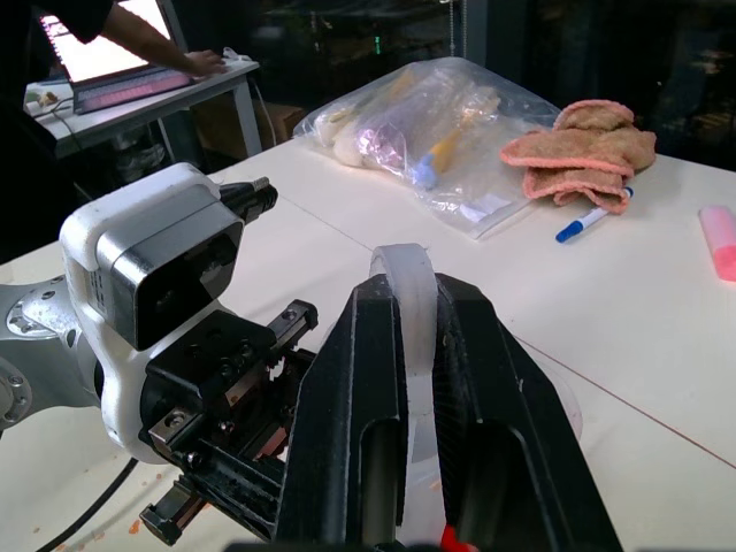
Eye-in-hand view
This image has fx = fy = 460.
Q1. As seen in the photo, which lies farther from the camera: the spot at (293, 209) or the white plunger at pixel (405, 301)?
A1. The spot at (293, 209) sits farther back.

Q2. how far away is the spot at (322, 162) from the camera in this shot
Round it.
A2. Close to 73 centimeters.

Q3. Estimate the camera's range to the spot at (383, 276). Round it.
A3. 9 centimeters or so.

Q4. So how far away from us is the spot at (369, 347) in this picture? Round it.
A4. 7 centimeters from the camera.

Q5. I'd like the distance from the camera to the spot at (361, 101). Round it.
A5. About 67 centimeters from the camera.

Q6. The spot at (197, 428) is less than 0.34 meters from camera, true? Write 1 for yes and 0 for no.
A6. 1

